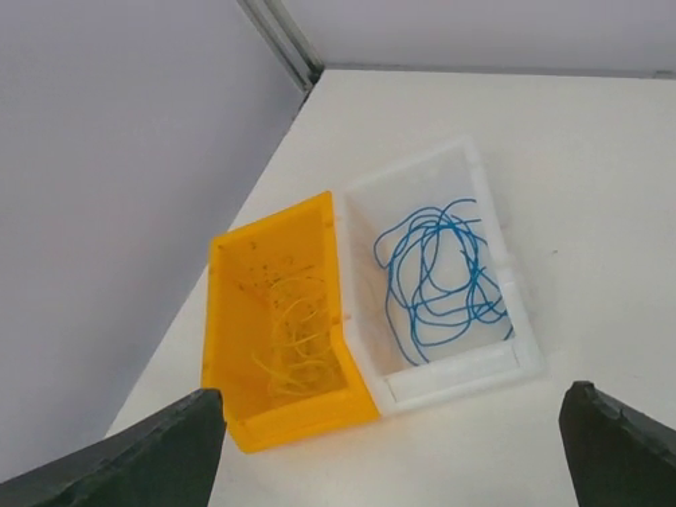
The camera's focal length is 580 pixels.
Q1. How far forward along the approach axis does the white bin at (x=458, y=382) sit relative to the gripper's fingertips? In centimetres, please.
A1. 14.7 cm

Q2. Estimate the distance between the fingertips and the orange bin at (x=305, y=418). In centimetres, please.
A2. 29.9 cm

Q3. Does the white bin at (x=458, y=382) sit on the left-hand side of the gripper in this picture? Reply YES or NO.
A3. NO

